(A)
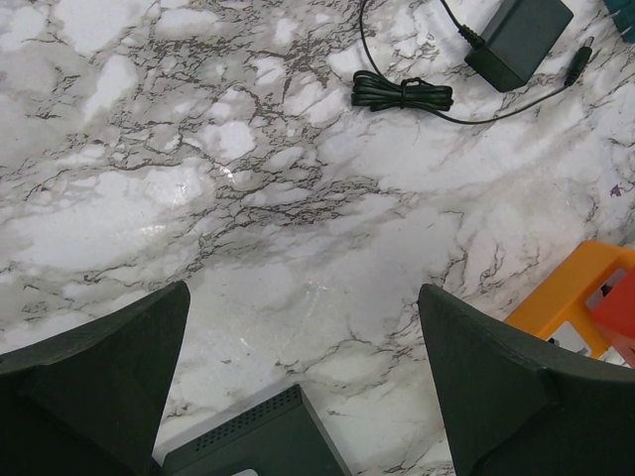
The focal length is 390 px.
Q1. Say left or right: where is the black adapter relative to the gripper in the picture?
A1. right

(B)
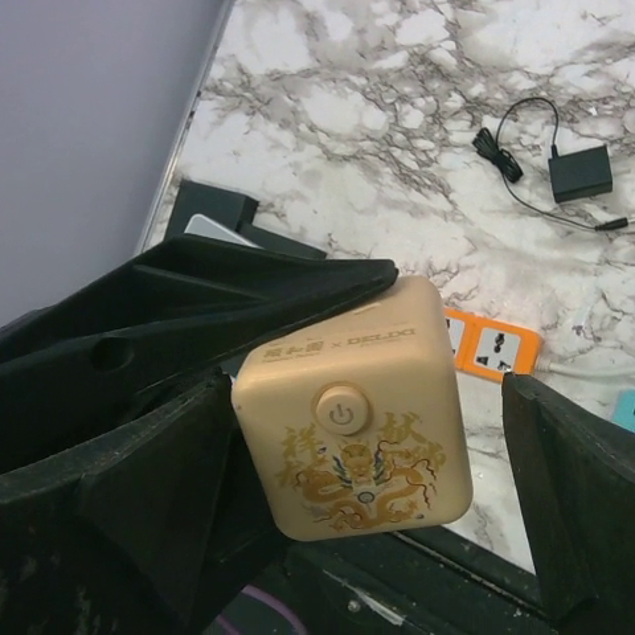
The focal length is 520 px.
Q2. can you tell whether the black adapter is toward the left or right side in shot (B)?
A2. right

